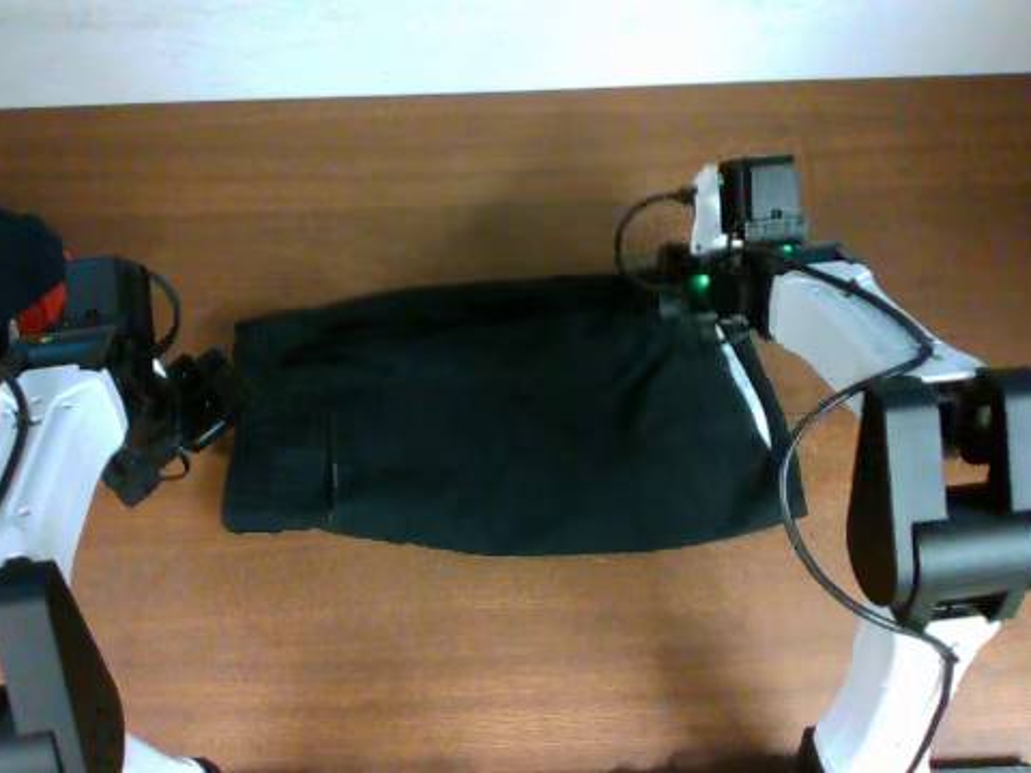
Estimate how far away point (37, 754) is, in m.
0.449
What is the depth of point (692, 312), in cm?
88.6
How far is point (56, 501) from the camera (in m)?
0.515
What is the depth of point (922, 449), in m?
0.513
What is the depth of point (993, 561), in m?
0.517
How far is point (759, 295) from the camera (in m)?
0.719
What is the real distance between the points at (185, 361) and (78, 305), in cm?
12.9
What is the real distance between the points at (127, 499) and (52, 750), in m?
0.378
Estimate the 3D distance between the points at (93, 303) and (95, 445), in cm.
15.0
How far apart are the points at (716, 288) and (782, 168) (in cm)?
12.3
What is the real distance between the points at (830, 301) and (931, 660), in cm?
22.8
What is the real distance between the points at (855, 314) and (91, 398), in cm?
47.2
